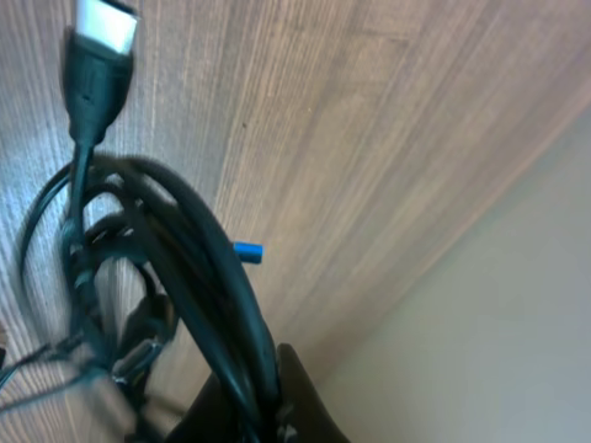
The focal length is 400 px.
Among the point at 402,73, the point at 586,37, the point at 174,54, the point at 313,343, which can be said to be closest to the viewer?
the point at 174,54

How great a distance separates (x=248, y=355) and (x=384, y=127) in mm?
251

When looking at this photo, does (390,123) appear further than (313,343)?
No

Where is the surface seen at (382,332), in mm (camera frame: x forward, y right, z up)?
(731, 154, -200)

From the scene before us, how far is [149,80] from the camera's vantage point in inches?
7.22

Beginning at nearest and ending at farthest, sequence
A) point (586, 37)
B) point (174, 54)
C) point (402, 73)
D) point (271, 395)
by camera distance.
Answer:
point (271, 395)
point (174, 54)
point (402, 73)
point (586, 37)

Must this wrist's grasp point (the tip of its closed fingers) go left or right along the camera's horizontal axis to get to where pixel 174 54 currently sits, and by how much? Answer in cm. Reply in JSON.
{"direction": "left", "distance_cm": 4.7}

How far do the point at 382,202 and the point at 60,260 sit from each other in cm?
27.3

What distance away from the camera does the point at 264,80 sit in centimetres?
21.5

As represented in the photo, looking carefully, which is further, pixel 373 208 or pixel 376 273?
pixel 376 273

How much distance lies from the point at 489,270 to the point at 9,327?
54.1cm

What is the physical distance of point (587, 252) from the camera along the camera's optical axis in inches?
17.89

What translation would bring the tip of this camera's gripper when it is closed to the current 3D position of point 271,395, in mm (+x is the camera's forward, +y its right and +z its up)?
(-24, 4, 3)

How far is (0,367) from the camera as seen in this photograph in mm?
305

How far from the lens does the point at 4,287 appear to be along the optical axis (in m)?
0.240

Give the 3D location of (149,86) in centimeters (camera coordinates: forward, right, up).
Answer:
(18.6, -7.0, 6.5)

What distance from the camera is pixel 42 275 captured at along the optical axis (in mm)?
249

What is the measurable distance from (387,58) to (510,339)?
45.1cm

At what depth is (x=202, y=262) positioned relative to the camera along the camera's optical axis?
8.0 cm

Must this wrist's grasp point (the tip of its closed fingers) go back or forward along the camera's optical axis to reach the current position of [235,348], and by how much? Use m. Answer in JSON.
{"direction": "back", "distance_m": 0.021}

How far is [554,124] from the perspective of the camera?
418 mm

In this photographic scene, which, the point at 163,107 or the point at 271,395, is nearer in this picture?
the point at 271,395

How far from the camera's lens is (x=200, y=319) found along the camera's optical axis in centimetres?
7.3

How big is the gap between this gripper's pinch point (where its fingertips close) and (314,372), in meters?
0.772

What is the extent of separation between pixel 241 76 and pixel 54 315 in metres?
0.228

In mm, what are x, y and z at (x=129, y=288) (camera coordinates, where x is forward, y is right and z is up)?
(305, -131, -53)

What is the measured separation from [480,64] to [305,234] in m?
0.187
